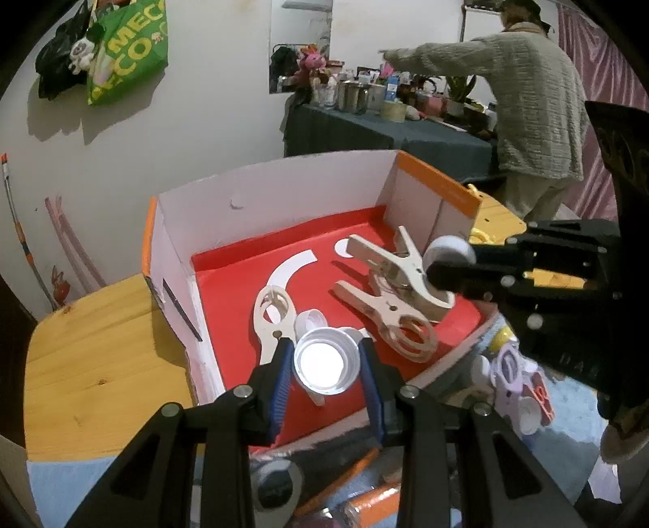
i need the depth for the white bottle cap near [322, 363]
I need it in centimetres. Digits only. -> 11.3
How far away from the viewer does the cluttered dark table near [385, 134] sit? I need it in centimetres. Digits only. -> 56.7
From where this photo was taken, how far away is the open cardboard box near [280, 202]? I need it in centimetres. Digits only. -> 25.2
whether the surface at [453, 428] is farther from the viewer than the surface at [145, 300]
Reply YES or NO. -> NO
